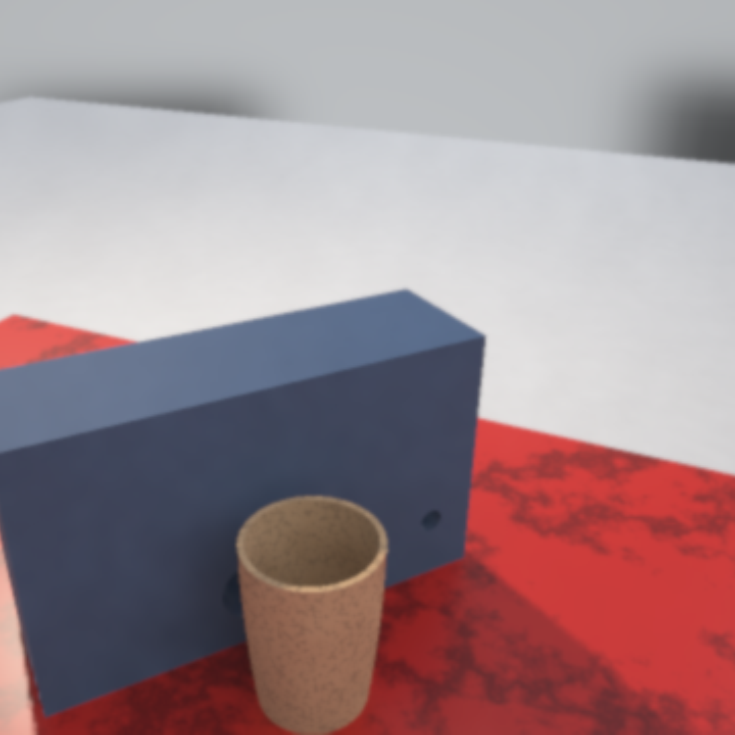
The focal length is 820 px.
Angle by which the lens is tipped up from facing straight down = 63°
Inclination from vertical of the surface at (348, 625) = 2°
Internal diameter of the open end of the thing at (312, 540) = 5.3 cm
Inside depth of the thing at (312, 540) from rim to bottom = 7.1 cm
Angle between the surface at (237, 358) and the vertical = 90°
